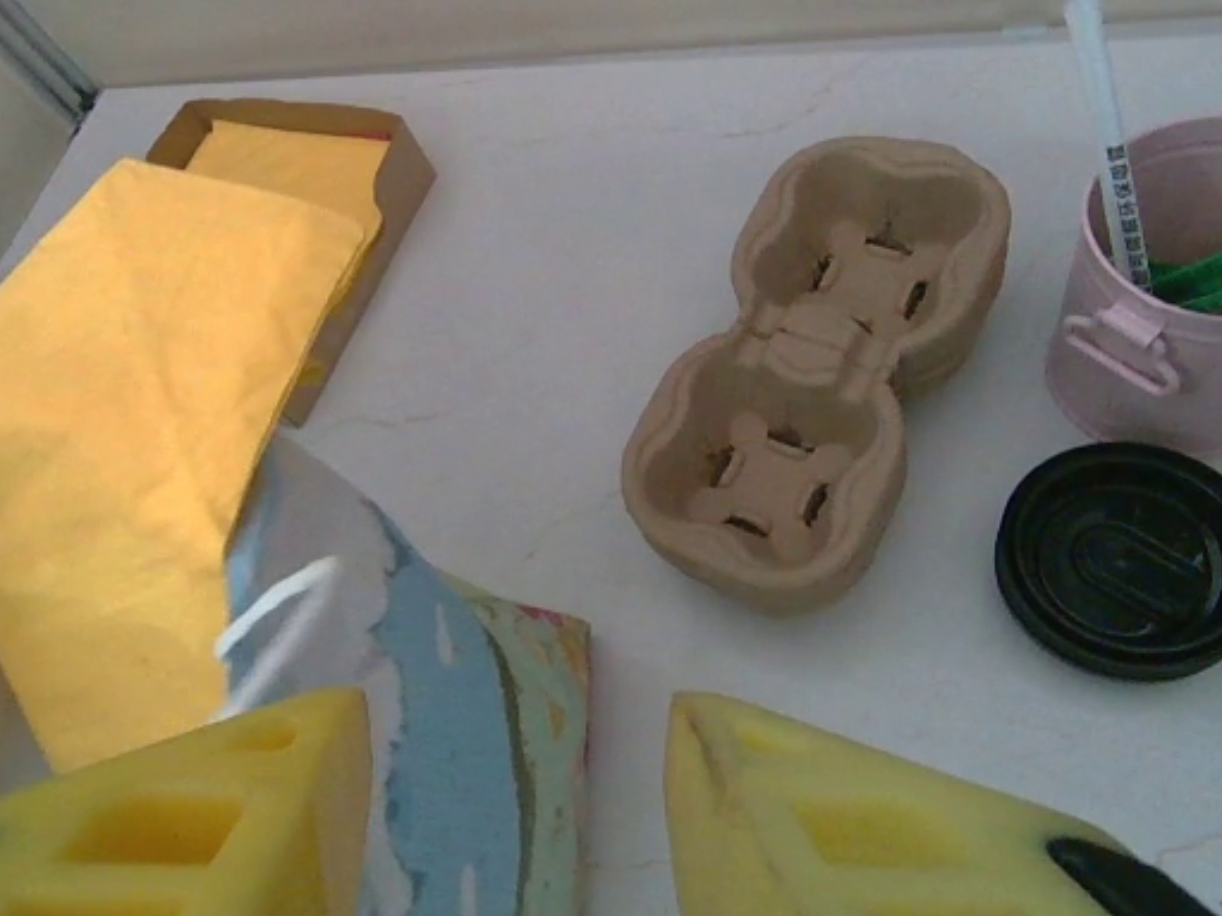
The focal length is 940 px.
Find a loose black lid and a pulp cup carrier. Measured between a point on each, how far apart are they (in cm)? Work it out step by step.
Loose black lid: at (1132, 560), depth ≈ 37.0 cm
Pulp cup carrier: at (809, 402), depth ≈ 40.6 cm
Difference across the image ≈ 13.4 cm
Depth difference = 40.6 - 37.0 = 3.6 cm
Distance = √(difference across the image² + depth difference²) = √(13.4² + 3.6²) = 13.9 cm
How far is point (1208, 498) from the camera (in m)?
0.358
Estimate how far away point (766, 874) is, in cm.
6.1
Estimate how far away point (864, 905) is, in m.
0.057
